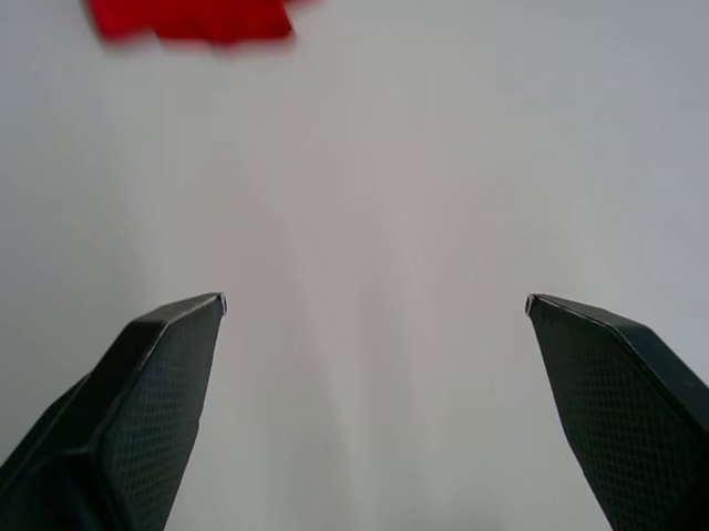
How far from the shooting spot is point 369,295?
0.191 meters

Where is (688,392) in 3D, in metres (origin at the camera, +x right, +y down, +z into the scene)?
(0.046, 0.018, 0.059)

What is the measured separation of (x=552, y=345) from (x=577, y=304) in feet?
0.033

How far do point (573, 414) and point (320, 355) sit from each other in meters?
0.106

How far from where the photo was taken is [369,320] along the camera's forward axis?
18.6cm

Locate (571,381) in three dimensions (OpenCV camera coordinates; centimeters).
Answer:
(4.1, 2.3, 8.2)

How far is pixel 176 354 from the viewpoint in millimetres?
74

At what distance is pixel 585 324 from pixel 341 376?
0.359ft

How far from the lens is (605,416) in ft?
0.233

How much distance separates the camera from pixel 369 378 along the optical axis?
17.4cm

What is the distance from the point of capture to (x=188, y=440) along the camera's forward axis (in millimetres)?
79

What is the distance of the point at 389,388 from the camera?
174 millimetres

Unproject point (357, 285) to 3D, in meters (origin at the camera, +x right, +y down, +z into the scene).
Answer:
(0.001, 0.010, 0.191)

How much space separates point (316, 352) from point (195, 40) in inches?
7.05

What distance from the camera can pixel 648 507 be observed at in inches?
2.42

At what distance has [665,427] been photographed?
0.059 m
